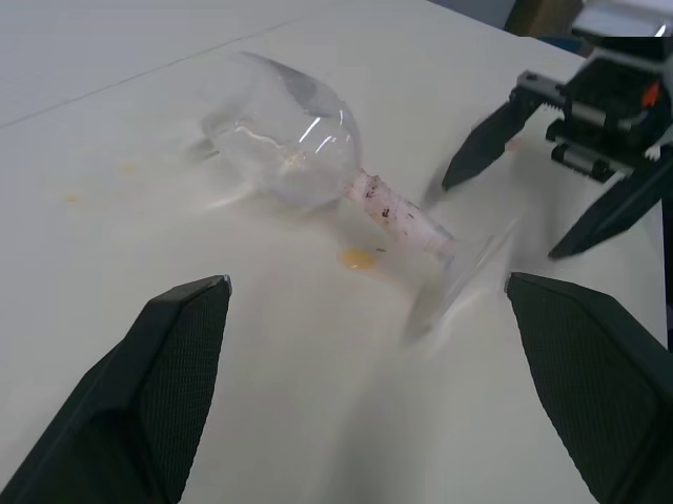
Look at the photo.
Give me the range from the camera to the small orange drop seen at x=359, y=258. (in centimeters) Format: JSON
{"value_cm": 22.4}
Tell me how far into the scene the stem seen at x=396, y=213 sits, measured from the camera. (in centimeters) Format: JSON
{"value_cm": 22.3}
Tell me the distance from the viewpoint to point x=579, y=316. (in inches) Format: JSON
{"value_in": 2.9}
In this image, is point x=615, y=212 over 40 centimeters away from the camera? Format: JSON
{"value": false}
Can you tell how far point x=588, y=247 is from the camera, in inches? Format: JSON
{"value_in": 7.5}
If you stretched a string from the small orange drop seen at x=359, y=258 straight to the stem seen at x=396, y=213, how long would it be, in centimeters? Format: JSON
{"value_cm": 3.2}
